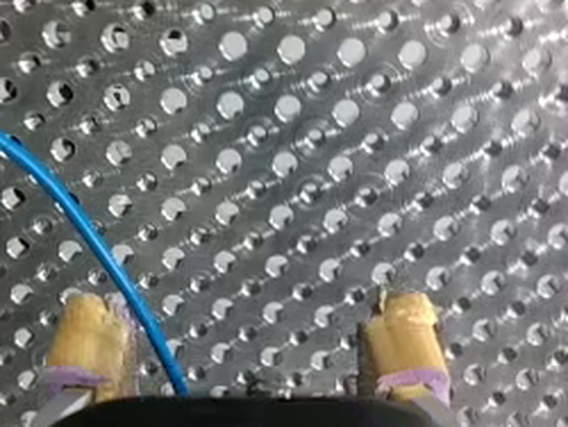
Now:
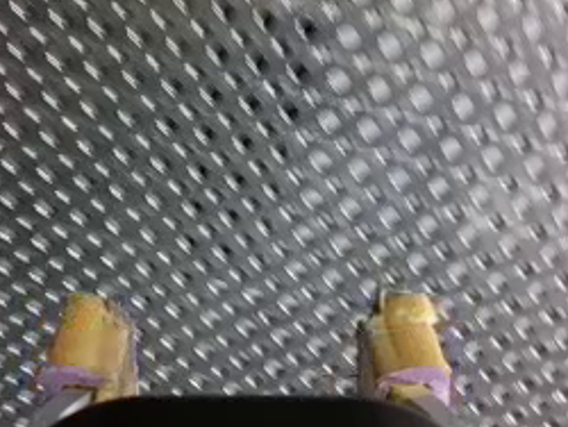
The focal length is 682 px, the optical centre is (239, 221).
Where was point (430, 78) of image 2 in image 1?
out of view
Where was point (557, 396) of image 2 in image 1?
out of view
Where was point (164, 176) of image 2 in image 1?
out of view
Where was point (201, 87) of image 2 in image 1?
out of view
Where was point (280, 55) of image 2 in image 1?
out of view
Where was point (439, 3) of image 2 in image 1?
out of view
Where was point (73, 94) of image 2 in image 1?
out of view
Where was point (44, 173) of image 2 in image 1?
out of view
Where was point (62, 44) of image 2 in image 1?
out of view
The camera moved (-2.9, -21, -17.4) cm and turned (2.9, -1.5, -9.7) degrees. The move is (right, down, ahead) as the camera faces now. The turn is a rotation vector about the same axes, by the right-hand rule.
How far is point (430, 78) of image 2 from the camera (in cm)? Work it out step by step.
Match in image 1: out of view, so can't triangulate
Depth ≈ 32.4 cm
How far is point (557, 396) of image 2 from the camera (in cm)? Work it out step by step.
Match in image 1: out of view, so can't triangulate
Depth ≈ 36.3 cm
